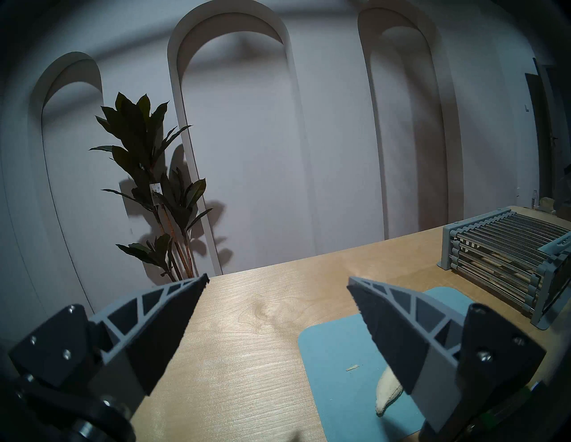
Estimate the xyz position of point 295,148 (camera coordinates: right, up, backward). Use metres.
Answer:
(0.115, 0.532, -1.591)

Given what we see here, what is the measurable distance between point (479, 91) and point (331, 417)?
2500mm

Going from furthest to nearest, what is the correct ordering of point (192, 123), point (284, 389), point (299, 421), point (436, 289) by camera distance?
1. point (192, 123)
2. point (436, 289)
3. point (284, 389)
4. point (299, 421)

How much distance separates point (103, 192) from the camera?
4.893ft

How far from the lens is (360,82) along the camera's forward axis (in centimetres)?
137.9

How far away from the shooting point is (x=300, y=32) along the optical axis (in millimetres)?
1271

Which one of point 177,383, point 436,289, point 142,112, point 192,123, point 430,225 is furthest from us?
point 430,225

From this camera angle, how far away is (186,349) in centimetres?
32.0

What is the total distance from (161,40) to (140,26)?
0.714ft

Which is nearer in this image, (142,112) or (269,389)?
(269,389)

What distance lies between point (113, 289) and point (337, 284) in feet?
6.636

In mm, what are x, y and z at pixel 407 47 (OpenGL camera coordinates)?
(1076, 1452, -1526)

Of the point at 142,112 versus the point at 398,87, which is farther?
the point at 398,87

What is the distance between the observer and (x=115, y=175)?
1.475 meters

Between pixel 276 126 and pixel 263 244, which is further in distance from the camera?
pixel 263 244

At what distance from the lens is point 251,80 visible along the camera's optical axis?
4.807ft

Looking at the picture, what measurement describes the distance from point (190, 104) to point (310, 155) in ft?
3.048

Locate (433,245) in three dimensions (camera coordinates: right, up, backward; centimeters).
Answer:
(38.3, -6.4, -50.6)

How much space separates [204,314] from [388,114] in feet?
6.218

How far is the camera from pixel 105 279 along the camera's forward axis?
1637 millimetres

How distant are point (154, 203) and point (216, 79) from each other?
3.196 ft

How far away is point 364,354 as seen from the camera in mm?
260

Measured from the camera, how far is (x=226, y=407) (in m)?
0.219
